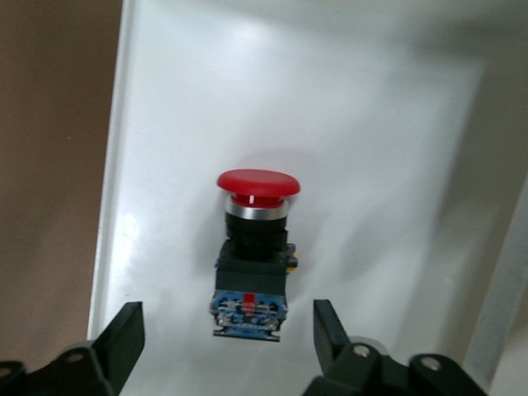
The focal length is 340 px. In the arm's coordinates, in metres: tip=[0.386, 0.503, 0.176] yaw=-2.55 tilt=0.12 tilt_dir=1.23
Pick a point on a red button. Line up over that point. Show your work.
Red button: at (255, 256)
Where the gripper would land: (231, 298)
Gap right in the picture ≈ 0.013 m
Gap up in the picture ≈ 0.023 m
Picture right, in the arm's axes = (cos(yaw), sin(yaw)) = (cos(-2.55), sin(-2.55)) = (-0.830, -0.558)
Picture up, in the arm's axes = (-sin(yaw), cos(yaw)) = (0.558, -0.830)
Move = gap right × picture right + gap up × picture up = 0.013 × (-0.830, -0.558) + 0.023 × (0.558, -0.830) = (0.002, -0.026) m
Goal = tip + move = (0.386, 0.503) + (0.002, -0.026) = (0.388, 0.477) m
Distance to move = √(0.002² + (-0.026)²) = 0.026 m
Already lined up (within 0.02 m)? 0.026 ≥ 0.02, so no
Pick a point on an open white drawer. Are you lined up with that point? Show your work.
Open white drawer: at (379, 134)
Where the gripper would land: (231, 298)
Gap right in the picture ≈ 0.083 m
Gap up in the picture ≈ 0.082 m
Picture right, in the arm's axes = (cos(yaw), sin(yaw)) = (cos(-2.55), sin(-2.55)) = (-0.830, -0.558)
Picture up, in the arm's axes = (-sin(yaw), cos(yaw)) = (0.558, -0.830)
Move = gap right × picture right + gap up × picture up = 0.083 × (-0.830, -0.558) + 0.082 × (0.558, -0.830) = (-0.023, -0.114) m
Goal = tip + move = (0.386, 0.503) + (-0.023, -0.114) = (0.363, 0.389) m
Distance to move = √((-0.023)² + (-0.114)²) = 0.116 m
Lined up (within 0.02 m)? 0.116 ≥ 0.02, so no
